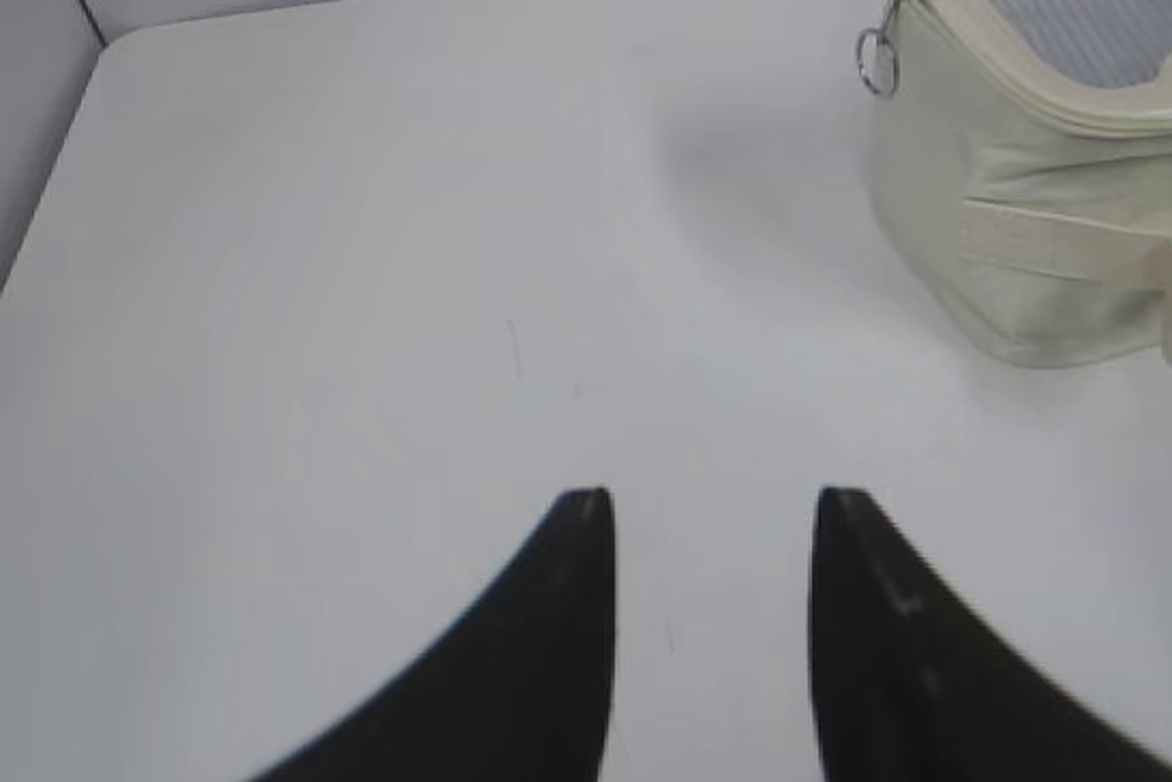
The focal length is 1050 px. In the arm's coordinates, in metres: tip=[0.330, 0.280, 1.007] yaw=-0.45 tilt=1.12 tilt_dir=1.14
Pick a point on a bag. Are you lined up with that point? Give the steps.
Bag: at (1072, 238)
Where the gripper would land if it went straight down: below the picture
Gap right in the picture ≈ 0.131 m
Gap up in the picture ≈ 0.216 m
Picture right, in the arm's axes = (cos(yaw), sin(yaw)) = (cos(-0.45), sin(-0.45)) = (0.900, -0.435)
Picture up, in the arm's axes = (-sin(yaw), cos(yaw)) = (0.435, 0.900)
Move = gap right · picture right + gap up · picture up = 0.131 · (0.900, -0.435) + 0.216 · (0.435, 0.900) = (0.212, 0.137) m
Target = tip + move = (0.330, 0.280) + (0.212, 0.137) = (0.542, 0.417) m
Length of the move = √(0.212² + 0.137²) = 0.252 m
Lined up (within 0.02 m)? 0.252 ≥ 0.02, so no
